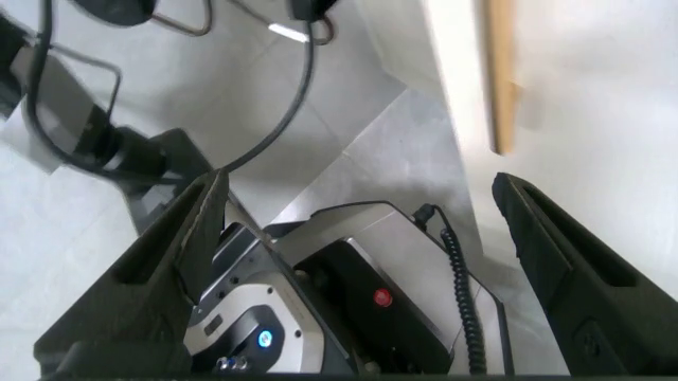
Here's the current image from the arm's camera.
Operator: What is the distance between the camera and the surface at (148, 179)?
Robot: approximately 55 cm
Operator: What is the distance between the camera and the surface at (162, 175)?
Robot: approximately 58 cm
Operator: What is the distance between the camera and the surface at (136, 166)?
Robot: approximately 54 cm
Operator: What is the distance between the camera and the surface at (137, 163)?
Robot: approximately 54 cm
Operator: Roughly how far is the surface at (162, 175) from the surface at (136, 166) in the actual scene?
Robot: approximately 5 cm
